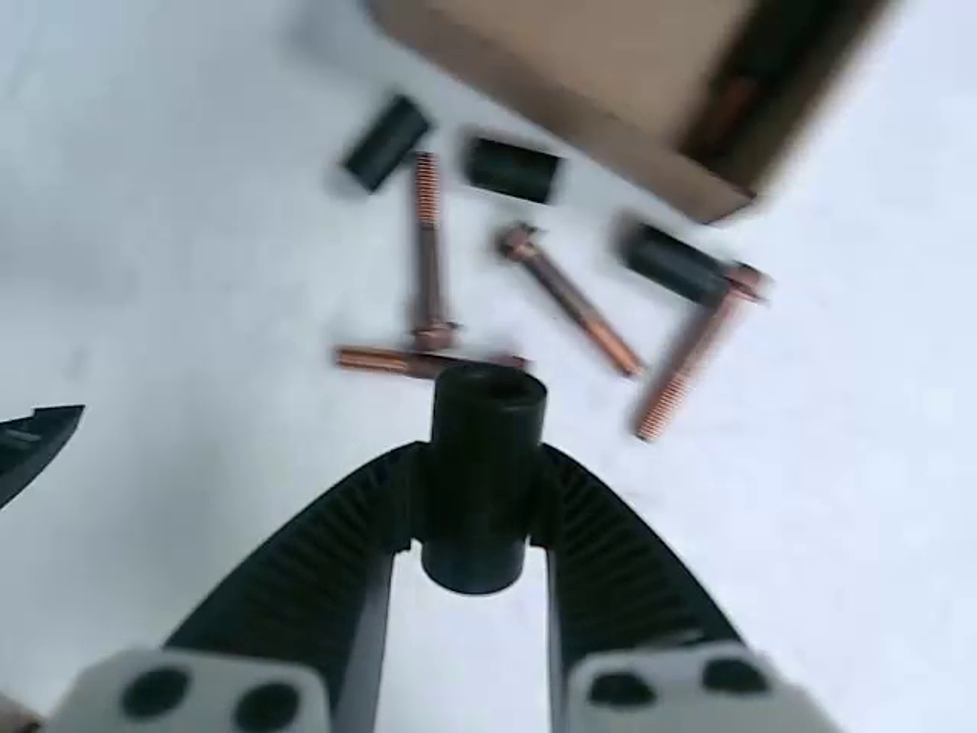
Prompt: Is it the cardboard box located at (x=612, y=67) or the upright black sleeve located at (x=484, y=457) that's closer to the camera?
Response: The upright black sleeve.

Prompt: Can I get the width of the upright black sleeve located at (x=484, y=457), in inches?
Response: 0.9 in.

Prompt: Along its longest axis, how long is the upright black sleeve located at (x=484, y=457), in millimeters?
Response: 43 mm.

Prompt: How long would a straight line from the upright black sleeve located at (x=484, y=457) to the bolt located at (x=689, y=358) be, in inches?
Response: 6.1 in.

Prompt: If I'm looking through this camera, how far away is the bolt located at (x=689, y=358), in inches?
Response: 10.0 in.

